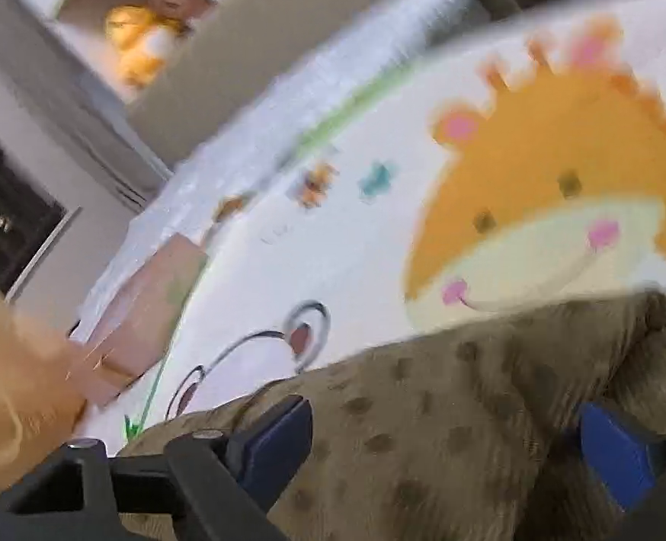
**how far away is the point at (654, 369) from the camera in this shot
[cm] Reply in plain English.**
The point at (654, 369) sits 13.8 cm from the camera.

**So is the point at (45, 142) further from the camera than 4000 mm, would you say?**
no

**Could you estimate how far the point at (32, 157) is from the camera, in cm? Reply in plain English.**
The estimated depth of the point at (32, 157) from the camera is 259.5 cm.

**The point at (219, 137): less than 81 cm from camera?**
no

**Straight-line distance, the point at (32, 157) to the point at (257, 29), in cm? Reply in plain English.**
The point at (257, 29) lies at a distance from the point at (32, 157) of about 165.9 cm.

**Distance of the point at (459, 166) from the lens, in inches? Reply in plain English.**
From the lens, the point at (459, 166) is about 16.0 in away.

